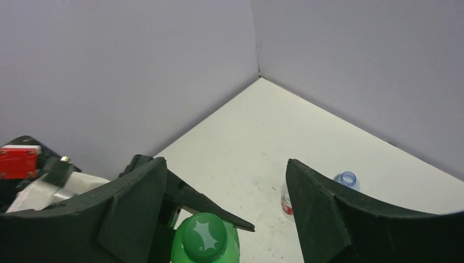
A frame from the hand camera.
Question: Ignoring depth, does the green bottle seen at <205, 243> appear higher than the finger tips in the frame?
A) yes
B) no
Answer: B

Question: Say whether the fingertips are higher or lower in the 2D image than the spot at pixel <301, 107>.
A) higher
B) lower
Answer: B

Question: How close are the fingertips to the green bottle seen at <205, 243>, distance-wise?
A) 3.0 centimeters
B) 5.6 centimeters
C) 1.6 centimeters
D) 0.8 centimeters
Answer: B

